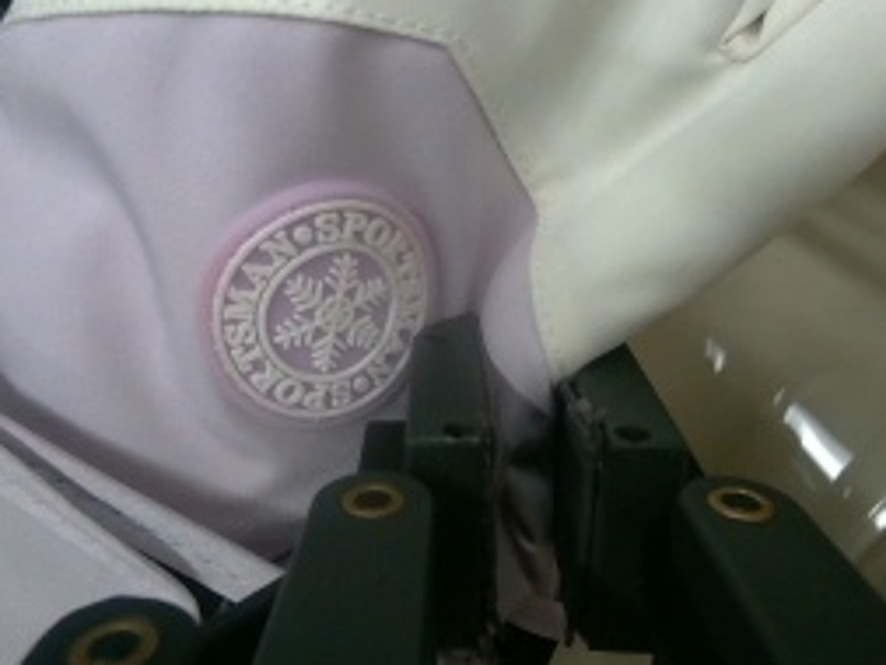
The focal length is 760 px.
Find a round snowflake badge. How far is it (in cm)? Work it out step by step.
Position in the image: (323, 306)
Endpoints: (268, 408), (370, 204)
Size in pixels = √((370 − 268)² + (408 − 204)²) = 228 px
Physical size ≈ 2.7 cm
Depth = focal length × physical size / size in pixels = 760 × 2.7 / 228 = 9.0 cm
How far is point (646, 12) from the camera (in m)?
0.08
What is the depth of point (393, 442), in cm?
8.5
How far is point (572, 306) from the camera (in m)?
0.09
